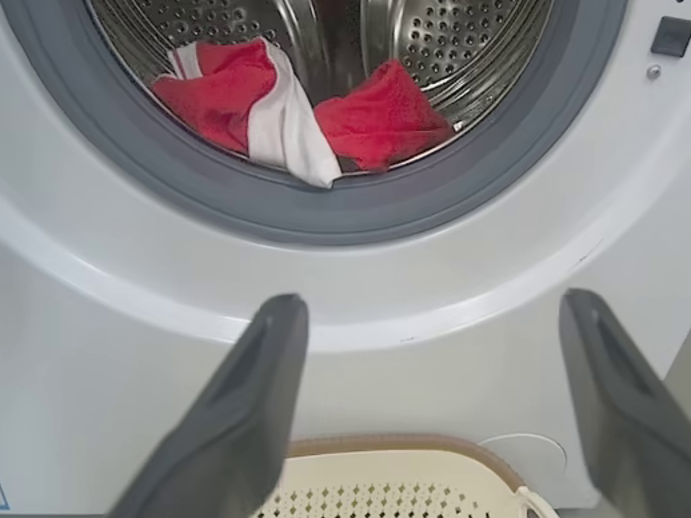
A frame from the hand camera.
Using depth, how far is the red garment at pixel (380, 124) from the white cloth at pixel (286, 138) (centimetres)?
roughly 6.5 cm
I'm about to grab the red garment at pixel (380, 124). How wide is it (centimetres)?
roughly 7.6 cm
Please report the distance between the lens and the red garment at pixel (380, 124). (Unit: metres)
roughly 0.459 m
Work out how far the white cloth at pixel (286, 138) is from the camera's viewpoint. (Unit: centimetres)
roughly 44.7 cm
